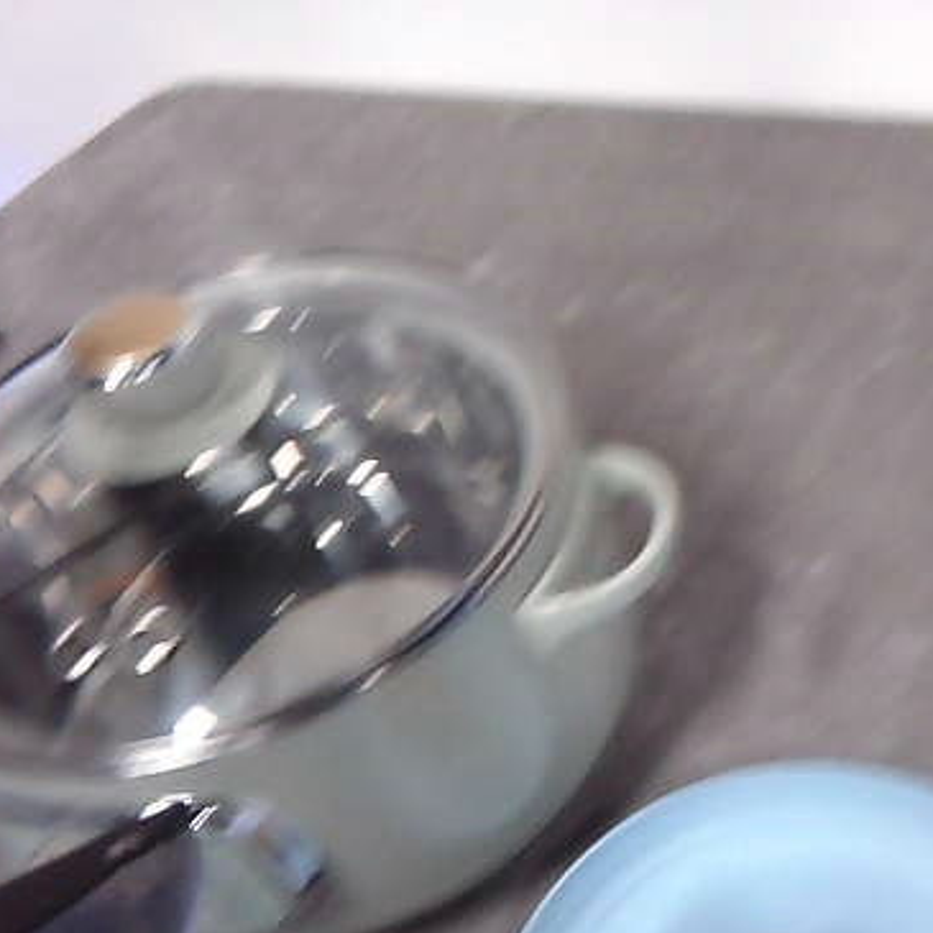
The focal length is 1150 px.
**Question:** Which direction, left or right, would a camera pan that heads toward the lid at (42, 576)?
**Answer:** Left.

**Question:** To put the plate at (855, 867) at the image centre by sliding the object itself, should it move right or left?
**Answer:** Left.

